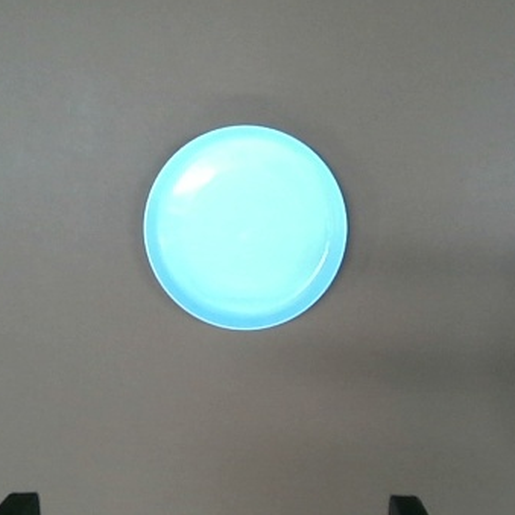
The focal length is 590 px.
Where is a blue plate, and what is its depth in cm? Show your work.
Location: (243, 211)
Opposite edges: (145, 227), (347, 227)
Apparent span = 347 − 145 = 202 px
True span ≈ 18.5 cm
Depth = focal length × true span / apparent span = 590 × 18.5 / 202 = 54.0 cm
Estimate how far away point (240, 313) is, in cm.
56.2
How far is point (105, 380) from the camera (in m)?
0.584
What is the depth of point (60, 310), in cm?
57.3
